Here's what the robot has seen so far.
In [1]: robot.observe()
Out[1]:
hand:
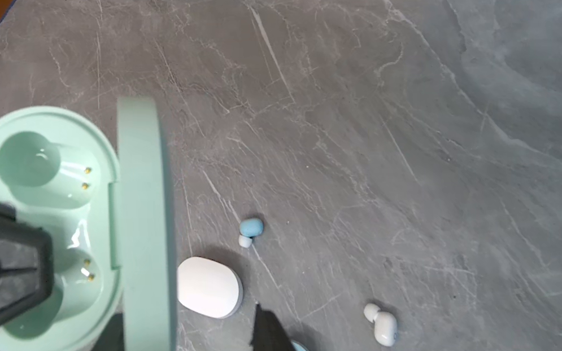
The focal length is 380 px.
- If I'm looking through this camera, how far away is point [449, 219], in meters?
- 0.35 m
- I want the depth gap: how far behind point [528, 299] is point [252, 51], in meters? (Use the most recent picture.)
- 0.09 m
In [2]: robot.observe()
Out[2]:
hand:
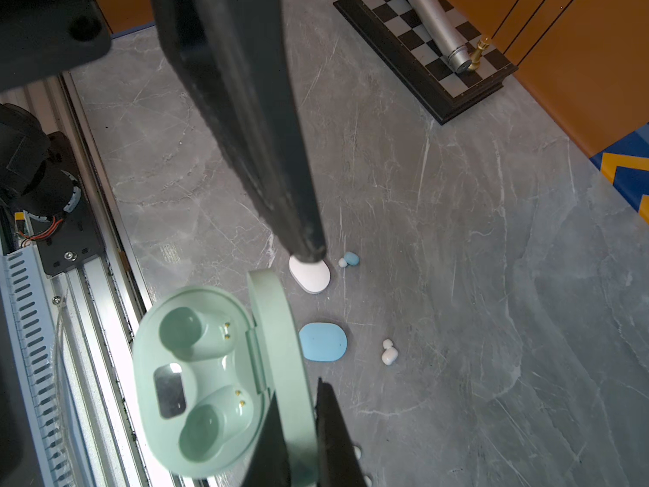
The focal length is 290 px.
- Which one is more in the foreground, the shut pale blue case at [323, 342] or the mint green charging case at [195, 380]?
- The mint green charging case
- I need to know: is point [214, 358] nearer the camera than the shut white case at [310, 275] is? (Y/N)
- Y
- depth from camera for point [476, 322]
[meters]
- 0.41 m
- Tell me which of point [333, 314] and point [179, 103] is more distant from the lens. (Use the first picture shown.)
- Point [179, 103]
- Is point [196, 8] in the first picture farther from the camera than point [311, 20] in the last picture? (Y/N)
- N
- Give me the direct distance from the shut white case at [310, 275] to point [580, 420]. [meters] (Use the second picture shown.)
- 0.37 m
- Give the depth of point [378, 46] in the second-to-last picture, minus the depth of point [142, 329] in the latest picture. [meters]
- 0.31 m
